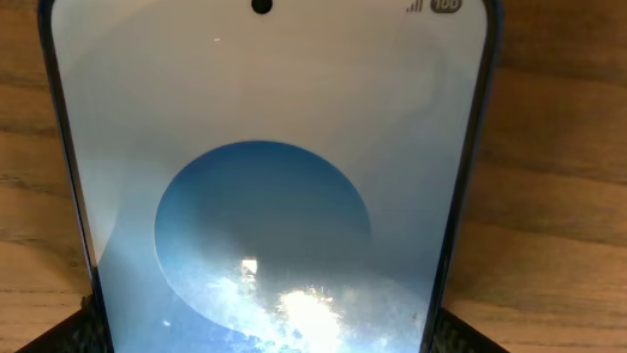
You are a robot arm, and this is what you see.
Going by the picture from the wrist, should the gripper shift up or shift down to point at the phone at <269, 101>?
Up.

